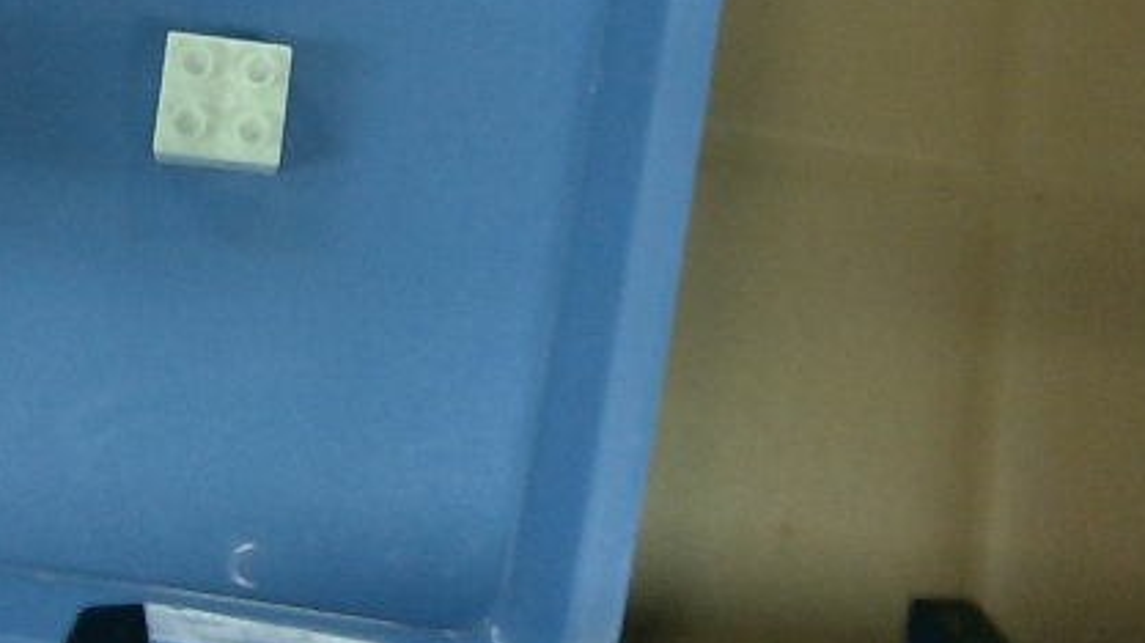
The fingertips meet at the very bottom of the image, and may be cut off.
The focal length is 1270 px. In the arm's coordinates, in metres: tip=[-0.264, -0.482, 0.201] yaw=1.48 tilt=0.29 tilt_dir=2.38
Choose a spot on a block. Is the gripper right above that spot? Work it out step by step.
Block: pixel (223, 89)
Spot straight below the gripper: (361, 451)
Error right in the picture ≈ -0.038 m
Error up in the picture ≈ 0.097 m
Picture right, in the arm's axes = (cos(yaw), sin(yaw)) = (cos(1.48), sin(1.48)) = (0.091, 0.996)
Picture up, in the arm's axes = (-sin(yaw), cos(yaw)) = (-0.996, 0.091)
Move = error right × picture right + error up × picture up = -0.038 × (0.091, 0.996) + 0.097 × (-0.996, 0.091) = (-0.100, -0.029) m
Target = tip + move = (-0.264, -0.482) + (-0.100, -0.029) = (-0.364, -0.511) m
Length of the move = √((-0.100)² + (-0.029)²) = 0.104 m
Lined up (within 0.02 m)? 0.104 ≥ 0.02, so no
